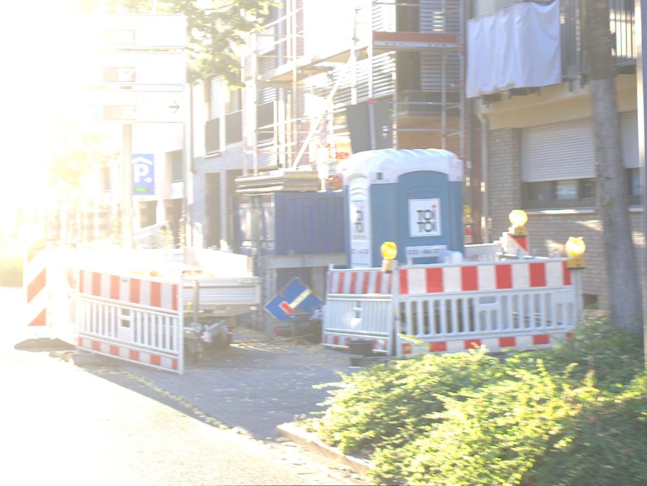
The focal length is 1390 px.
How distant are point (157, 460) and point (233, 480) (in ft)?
2.83

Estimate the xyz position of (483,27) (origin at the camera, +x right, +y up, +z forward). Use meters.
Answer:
(2.48, 3.32, 21.55)

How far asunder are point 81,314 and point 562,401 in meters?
10.5

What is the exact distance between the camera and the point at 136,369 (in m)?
14.5

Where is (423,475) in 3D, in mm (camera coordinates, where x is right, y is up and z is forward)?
(552, -1266, 7629)

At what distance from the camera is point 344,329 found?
1651 centimetres

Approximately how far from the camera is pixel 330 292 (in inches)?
717

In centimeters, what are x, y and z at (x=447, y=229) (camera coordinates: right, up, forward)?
(143, 16, 1613)

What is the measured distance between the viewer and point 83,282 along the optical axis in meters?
17.2

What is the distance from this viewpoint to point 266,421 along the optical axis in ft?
35.9

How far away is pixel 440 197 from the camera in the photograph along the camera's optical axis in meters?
16.1

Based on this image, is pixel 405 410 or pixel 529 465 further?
pixel 405 410

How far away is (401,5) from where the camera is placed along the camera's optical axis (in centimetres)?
2207

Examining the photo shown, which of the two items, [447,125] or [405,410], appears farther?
[447,125]

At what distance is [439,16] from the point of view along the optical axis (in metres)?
23.2

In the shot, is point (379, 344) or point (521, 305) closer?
point (379, 344)

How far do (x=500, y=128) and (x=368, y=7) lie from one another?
9.53ft

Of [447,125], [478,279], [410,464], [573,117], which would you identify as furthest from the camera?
[447,125]

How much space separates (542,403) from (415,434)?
1.80 meters

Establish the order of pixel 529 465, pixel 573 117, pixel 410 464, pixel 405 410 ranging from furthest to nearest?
1. pixel 573 117
2. pixel 405 410
3. pixel 410 464
4. pixel 529 465

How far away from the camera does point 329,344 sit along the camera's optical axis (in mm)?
17071

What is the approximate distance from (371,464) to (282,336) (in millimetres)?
10029

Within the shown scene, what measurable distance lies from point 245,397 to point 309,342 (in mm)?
5145
